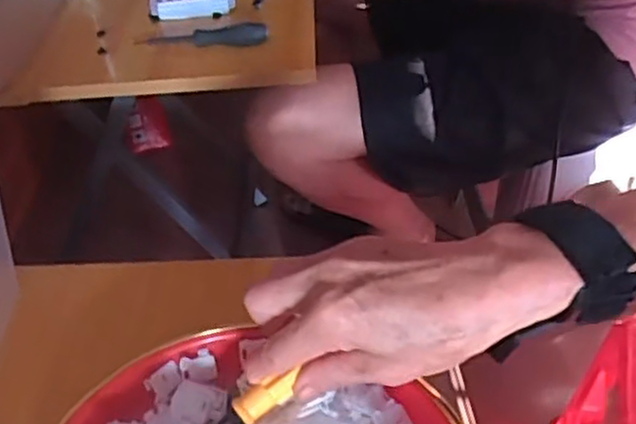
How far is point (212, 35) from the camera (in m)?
0.70
